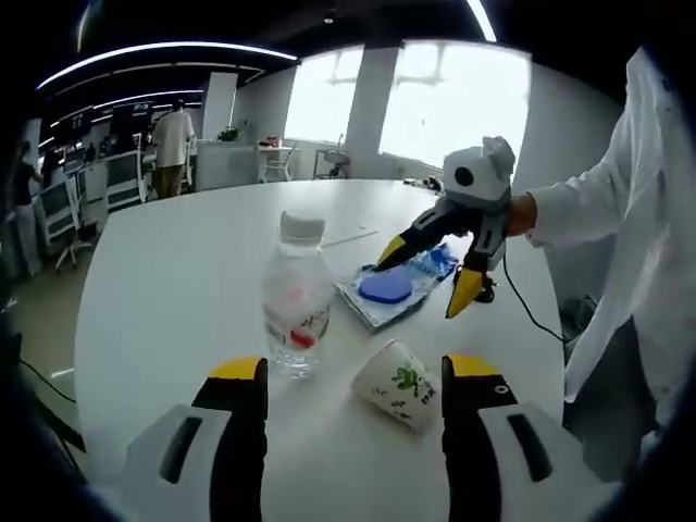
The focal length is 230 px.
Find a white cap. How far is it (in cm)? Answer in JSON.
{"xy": [298, 231], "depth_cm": 14.9}
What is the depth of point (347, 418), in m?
0.190
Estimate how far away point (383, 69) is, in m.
2.342
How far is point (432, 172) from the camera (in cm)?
244.5
